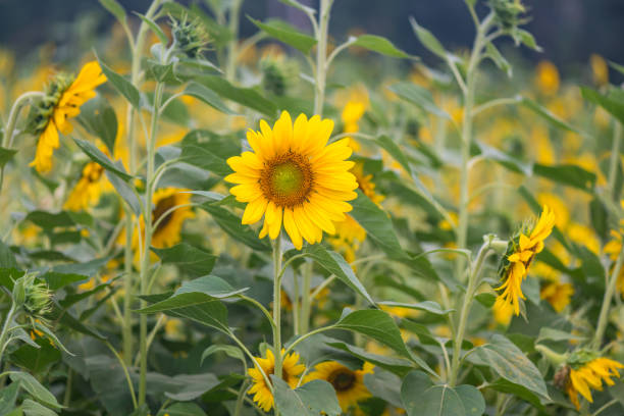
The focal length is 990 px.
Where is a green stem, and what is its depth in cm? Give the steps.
Pixel: (148, 239)
Endpoints: (139, 404), (160, 83)
Span in pixels = sqrt((160 - 139)**2 + (404 - 83)**2) = 322 px
Physical span ~ 35.2 cm
Distance = focal length * physical span / span in pixels = 990 * 35.2 / 322 = 108.2 cm
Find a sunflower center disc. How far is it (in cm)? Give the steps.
Pixel: (287, 179)
Endpoints: (275, 204), (299, 154)
Span in pixels = sqrt((299 - 275)**2 + (204 - 154)**2) = 55 px
Physical span ~ 5.3 cm
Distance = focal length * physical span / span in pixels = 990 * 5.3 / 55 = 95.4 cm
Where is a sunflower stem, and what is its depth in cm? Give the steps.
Pixel: (467, 310)
Endpoints: (449, 384), (483, 243)
Span in pixels = sqrt((483 - 449)**2 + (384 - 243)**2) = 145 px
Physical span ~ 15.0 cm
Distance = focal length * physical span / span in pixels = 990 * 15.0 / 145 = 102.4 cm
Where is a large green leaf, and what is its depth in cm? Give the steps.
Pixel: (510, 364)
Endpoints: (480, 346), (548, 392)
Span in pixels = sqrt((548 - 480)**2 + (392 - 346)**2) = 82 px
Physical span ~ 8.3 cm
Distance = focal length * physical span / span in pixels = 990 * 8.3 / 82 = 100.2 cm
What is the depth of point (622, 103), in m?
1.25
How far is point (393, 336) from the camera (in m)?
0.96
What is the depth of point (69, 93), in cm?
104.9
